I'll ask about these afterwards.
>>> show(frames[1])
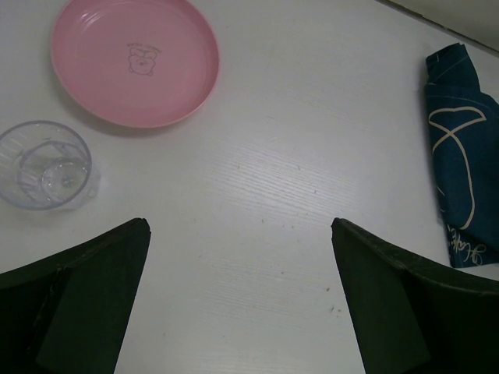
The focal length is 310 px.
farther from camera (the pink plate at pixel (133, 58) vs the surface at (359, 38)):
the surface at (359, 38)
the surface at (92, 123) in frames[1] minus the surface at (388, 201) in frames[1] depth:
-9.2 cm
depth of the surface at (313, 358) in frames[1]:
40.0 cm
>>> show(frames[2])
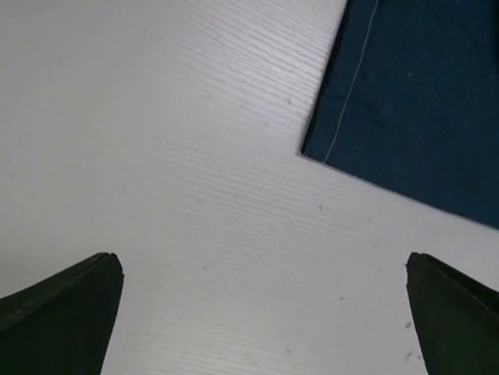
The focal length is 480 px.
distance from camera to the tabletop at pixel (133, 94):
30.3 cm
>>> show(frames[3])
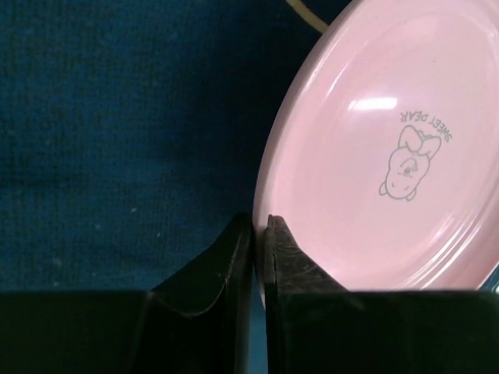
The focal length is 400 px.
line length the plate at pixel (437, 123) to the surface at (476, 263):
10.0 cm
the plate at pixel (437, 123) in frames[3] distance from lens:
18.1 cm
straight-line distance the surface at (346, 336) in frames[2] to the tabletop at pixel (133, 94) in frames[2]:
23.8 cm
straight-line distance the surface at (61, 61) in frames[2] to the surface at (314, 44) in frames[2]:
16.3 cm
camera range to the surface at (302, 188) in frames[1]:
43.2 cm
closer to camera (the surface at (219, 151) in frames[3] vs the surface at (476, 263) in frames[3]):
the surface at (219, 151) in frames[3]
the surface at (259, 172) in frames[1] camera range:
41.9 cm
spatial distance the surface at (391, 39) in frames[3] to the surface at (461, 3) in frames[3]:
3.6 cm
